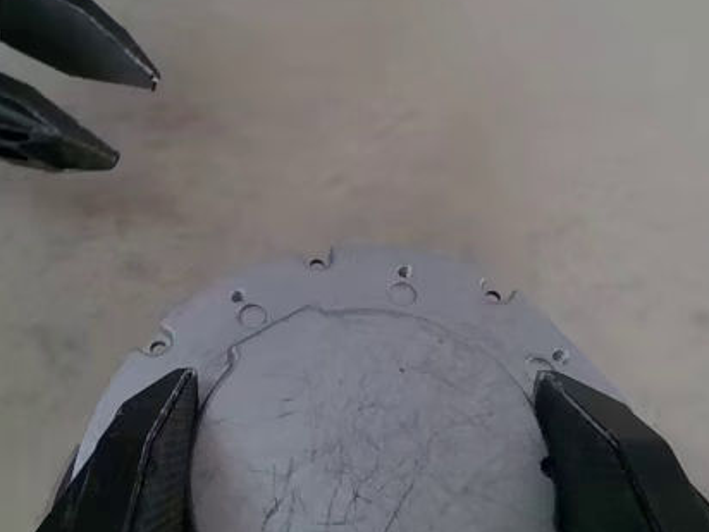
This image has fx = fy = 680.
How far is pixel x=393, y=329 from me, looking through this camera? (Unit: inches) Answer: 4.3
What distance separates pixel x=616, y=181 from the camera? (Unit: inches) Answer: 8.3
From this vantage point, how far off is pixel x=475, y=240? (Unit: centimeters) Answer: 19.6
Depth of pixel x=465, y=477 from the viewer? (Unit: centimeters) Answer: 9.4
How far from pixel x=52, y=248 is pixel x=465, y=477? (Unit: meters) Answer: 0.154
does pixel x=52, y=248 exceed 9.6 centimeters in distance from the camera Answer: Yes.
